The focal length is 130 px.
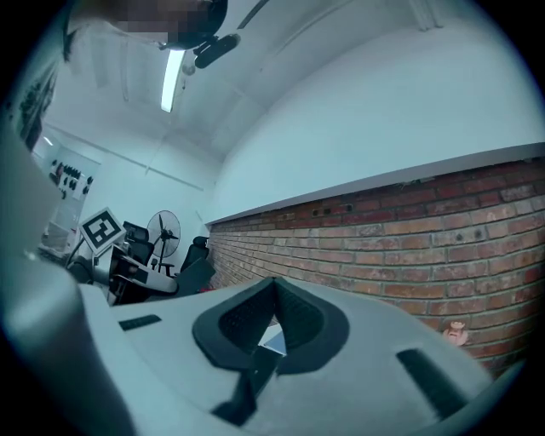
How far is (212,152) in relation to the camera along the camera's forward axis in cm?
276.3

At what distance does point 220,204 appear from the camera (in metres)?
1.844

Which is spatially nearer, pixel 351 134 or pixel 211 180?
pixel 351 134

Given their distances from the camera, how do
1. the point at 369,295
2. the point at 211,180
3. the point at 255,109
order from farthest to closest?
the point at 211,180, the point at 255,109, the point at 369,295

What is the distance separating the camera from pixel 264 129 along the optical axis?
1439mm

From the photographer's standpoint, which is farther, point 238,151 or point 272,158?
point 238,151

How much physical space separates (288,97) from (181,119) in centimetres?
225.1

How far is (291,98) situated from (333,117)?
0.964 meters

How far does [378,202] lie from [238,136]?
2579 mm

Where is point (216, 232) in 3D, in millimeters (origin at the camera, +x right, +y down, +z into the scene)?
(-955, 307, 2048)

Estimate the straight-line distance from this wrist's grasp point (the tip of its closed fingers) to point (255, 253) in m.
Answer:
0.984

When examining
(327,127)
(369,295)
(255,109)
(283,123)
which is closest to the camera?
(369,295)

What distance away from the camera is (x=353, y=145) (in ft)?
1.591

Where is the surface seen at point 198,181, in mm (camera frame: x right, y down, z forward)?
(-1612, -712, 2504)

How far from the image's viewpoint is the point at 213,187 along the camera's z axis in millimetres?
2710

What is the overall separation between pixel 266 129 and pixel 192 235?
7.512ft

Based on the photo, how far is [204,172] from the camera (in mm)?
2612

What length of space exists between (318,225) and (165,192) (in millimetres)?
2745

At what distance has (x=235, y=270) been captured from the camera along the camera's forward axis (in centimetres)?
120.0

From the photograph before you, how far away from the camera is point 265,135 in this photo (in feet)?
4.391

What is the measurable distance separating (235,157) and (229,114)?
0.776 m

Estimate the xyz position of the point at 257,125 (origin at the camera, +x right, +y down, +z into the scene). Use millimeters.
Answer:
(-244, -1378, 1743)

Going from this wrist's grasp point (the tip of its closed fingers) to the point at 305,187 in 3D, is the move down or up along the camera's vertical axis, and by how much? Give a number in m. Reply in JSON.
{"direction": "up", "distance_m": 0.193}

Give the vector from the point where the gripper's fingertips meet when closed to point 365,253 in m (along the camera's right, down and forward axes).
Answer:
(0.388, 0.107, 0.345)

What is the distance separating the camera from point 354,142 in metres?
0.483

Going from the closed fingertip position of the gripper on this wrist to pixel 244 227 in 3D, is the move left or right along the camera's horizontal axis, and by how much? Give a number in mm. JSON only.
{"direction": "left", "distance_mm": 293}

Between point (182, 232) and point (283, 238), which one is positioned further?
point (182, 232)
